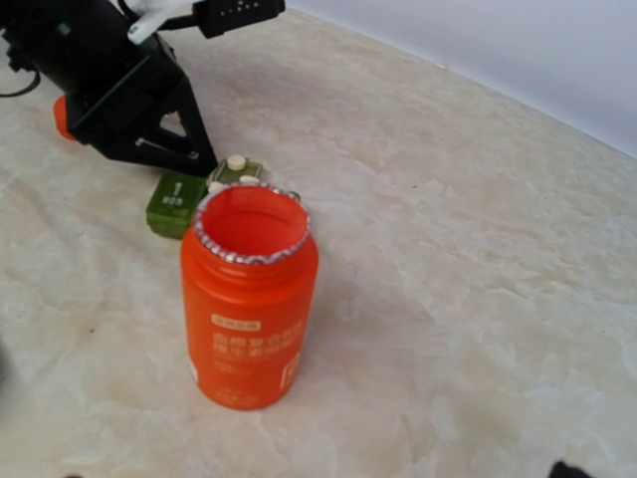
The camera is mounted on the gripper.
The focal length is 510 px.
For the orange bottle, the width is 4.8 centimetres.
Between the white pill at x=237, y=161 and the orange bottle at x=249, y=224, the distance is 15.6 centimetres.
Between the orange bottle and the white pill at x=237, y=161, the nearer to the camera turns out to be the orange bottle.
